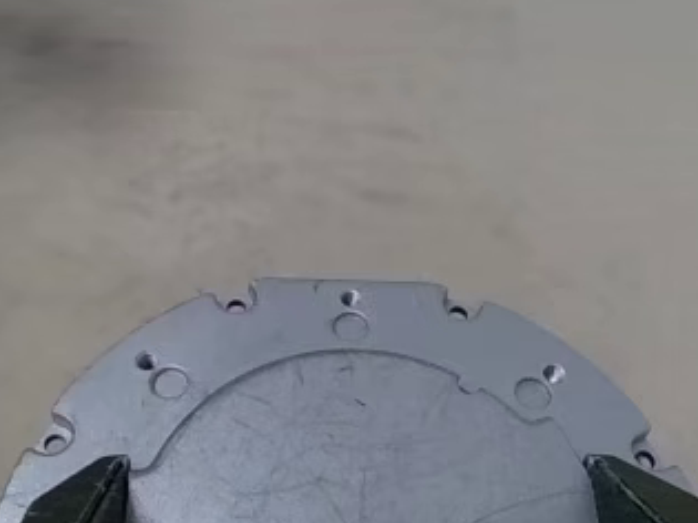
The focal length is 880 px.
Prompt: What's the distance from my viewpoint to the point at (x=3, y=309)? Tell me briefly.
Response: Its depth is about 162 mm.

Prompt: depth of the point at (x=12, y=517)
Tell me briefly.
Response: 96 mm, roughly.

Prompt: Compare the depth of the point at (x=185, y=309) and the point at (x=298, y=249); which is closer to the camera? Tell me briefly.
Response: It's the point at (x=185, y=309).

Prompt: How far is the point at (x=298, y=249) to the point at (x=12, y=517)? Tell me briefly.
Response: It's about 94 mm.

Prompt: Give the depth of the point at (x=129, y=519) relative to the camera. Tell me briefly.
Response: 96 mm from the camera.

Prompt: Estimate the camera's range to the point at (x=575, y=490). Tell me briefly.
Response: Depth: 103 mm.

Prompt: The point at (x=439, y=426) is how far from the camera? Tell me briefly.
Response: The point at (x=439, y=426) sits about 107 mm away.

